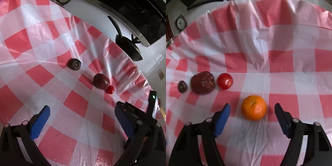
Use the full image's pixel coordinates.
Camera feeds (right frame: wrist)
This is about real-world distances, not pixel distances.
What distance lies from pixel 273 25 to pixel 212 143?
177mm

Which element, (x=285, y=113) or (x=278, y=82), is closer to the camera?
(x=285, y=113)

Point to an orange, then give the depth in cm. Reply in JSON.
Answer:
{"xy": [254, 108], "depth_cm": 10.2}

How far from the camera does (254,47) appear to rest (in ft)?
0.468

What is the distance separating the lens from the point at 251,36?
0.415 ft

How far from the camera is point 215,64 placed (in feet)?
0.669

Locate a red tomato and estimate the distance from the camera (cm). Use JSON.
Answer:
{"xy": [225, 81], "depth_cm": 15.6}

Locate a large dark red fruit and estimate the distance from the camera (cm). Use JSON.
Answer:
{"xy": [202, 82], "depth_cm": 15.2}

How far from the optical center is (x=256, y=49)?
0.147 m

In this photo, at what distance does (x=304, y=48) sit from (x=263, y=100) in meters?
0.134

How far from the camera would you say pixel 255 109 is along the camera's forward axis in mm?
101

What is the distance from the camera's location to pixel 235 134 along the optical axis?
0.107m

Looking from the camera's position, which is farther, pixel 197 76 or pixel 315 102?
pixel 197 76

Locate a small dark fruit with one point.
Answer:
(182,86)

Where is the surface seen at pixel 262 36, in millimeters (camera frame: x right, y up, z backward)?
(24, 87, -126)

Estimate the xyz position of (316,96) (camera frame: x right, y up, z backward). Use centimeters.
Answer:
(13.9, -2.8, -11.6)

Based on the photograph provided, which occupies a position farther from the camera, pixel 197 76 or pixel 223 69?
pixel 223 69

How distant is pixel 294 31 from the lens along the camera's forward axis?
0.100 m

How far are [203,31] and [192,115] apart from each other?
7.84 inches

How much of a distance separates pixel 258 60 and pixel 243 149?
0.581ft

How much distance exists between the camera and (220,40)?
150 millimetres
